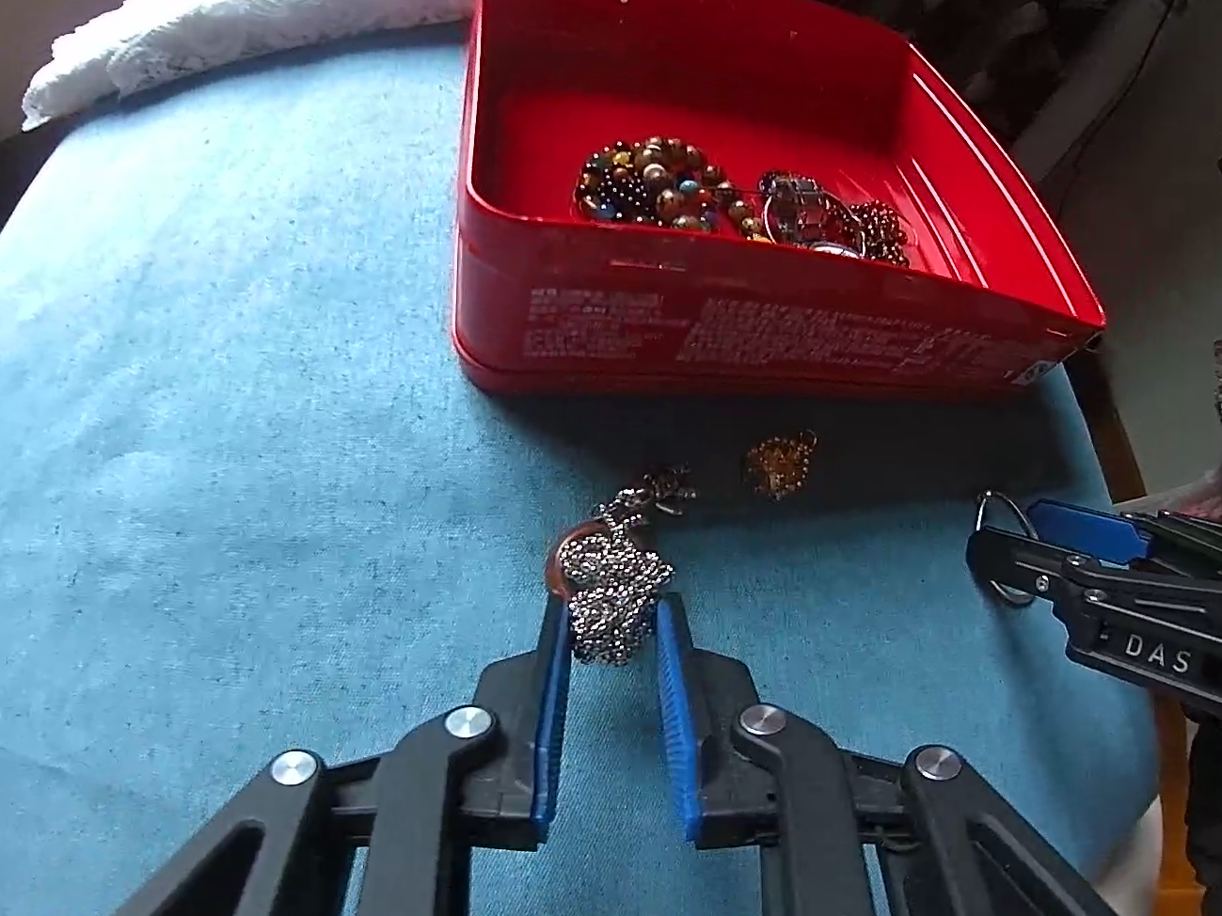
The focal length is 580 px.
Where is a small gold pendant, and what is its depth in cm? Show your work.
Pixel: (779, 465)
Endpoints: (777, 436), (790, 495)
Size in pixels = √((790 - 777)² + (495 - 436)²) = 60 px
True size ≈ 1.9 cm
Distance from the camera = focal length · true size / size in pixels = 580 · 1.9 / 60 = 18.4 cm
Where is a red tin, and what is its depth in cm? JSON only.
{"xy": [706, 331], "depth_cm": 14.8}
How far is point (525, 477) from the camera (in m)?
0.157
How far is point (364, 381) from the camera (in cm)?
15.8
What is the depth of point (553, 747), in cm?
7.8
